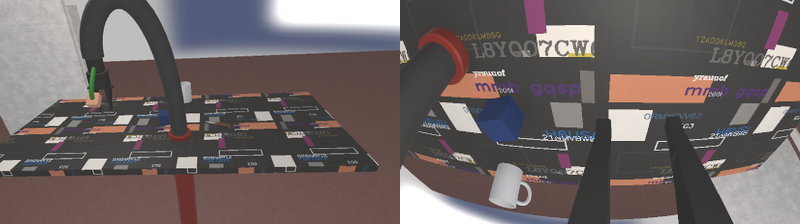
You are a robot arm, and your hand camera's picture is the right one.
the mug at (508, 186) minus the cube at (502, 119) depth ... 0.160 meters.
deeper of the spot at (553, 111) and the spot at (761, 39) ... The spot at (553, 111).
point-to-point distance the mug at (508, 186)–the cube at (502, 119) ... 0.240 meters.
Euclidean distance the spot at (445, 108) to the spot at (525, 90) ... 0.198 meters.
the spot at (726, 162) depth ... 0.469 meters.
